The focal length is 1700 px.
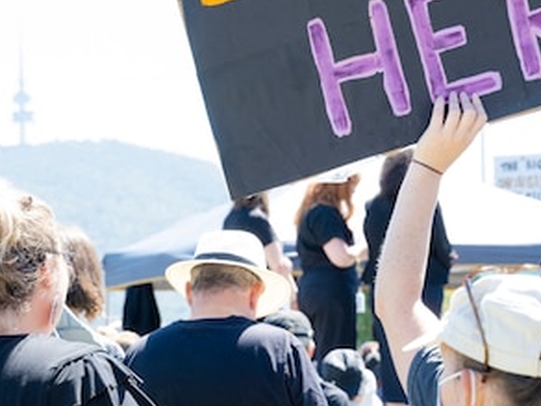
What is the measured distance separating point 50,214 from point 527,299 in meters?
1.26

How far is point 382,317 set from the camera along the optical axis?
3.67 m

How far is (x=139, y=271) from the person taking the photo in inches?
514

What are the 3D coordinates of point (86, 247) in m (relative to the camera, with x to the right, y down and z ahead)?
(-0.64, 0.15, 5.86)

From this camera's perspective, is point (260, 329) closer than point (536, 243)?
Yes

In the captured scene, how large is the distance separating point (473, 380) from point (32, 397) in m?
0.99

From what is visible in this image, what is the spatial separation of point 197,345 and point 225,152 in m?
1.24

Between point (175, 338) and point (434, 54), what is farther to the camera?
point (175, 338)

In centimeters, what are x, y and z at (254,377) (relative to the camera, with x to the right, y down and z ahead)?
(-5, 53, 517)

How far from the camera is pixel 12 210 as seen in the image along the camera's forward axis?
350 centimetres

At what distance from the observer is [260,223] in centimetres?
835

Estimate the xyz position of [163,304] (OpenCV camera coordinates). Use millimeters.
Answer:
(-2849, 2716, 45563)

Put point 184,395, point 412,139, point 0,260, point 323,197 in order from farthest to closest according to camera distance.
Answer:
point 323,197
point 184,395
point 412,139
point 0,260

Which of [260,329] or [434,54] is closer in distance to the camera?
[434,54]

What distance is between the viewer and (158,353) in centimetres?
535

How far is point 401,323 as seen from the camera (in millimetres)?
3661

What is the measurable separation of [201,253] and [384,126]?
1.39 metres

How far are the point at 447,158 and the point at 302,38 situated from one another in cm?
62

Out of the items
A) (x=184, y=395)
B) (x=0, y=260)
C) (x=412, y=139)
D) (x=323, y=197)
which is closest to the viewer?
(x=0, y=260)

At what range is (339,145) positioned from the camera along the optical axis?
13.7 ft

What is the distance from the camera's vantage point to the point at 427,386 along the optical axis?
11.7 feet

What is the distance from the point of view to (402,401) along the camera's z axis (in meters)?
8.20

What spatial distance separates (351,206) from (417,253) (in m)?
4.79
